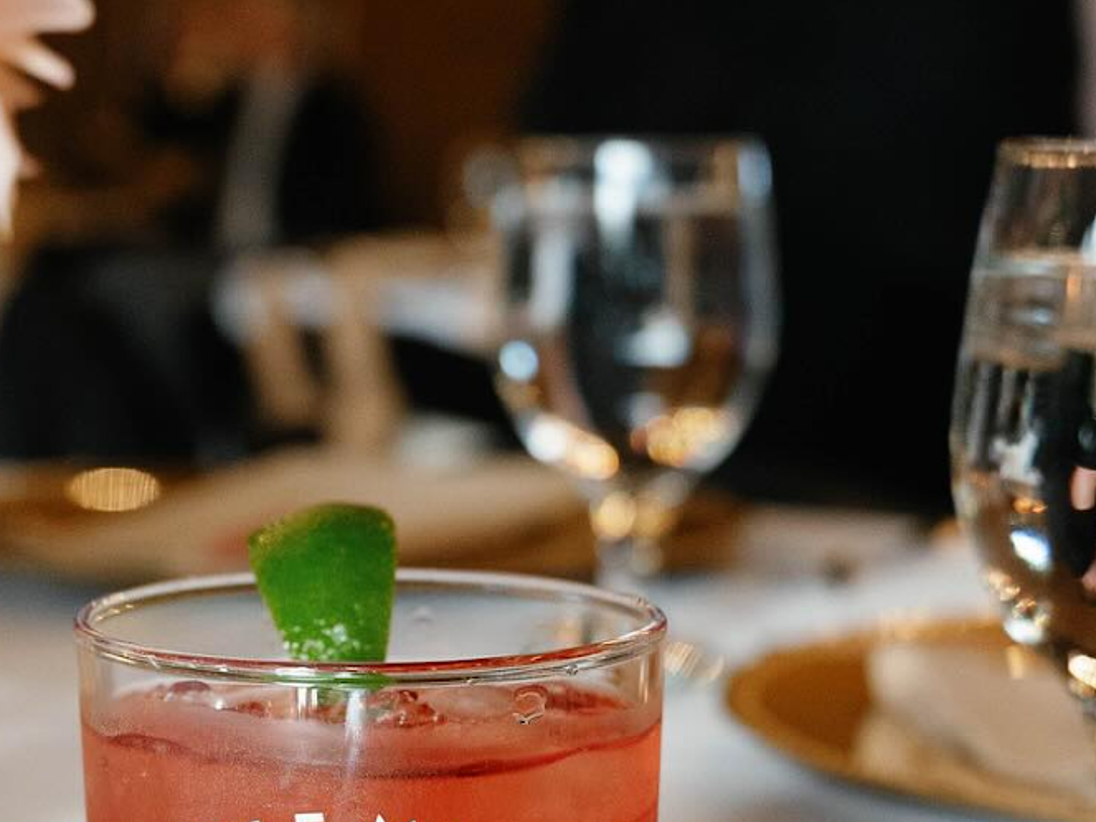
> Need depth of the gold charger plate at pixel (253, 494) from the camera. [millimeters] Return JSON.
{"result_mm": 1325}
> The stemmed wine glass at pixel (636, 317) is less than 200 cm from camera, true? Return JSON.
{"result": true}
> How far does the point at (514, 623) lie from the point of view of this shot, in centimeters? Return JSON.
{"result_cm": 81.1}
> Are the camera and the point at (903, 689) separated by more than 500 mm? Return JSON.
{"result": true}
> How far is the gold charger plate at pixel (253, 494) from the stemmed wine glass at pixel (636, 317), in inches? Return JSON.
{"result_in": 6.3}
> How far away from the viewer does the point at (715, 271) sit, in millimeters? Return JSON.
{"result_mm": 1252}
